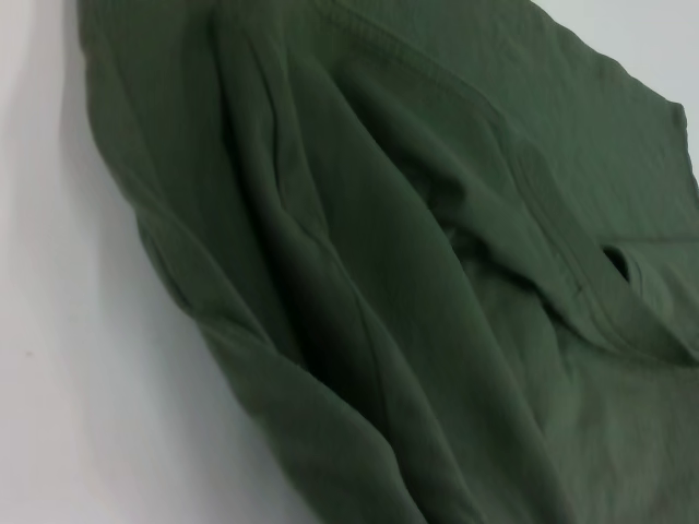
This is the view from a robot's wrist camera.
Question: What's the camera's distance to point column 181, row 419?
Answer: Approximately 0.206 m.

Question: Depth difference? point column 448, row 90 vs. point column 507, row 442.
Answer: Depth difference is 0.060 m.

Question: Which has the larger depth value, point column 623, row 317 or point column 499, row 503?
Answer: That's point column 623, row 317.

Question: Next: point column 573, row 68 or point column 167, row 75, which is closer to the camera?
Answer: Looks like point column 167, row 75.

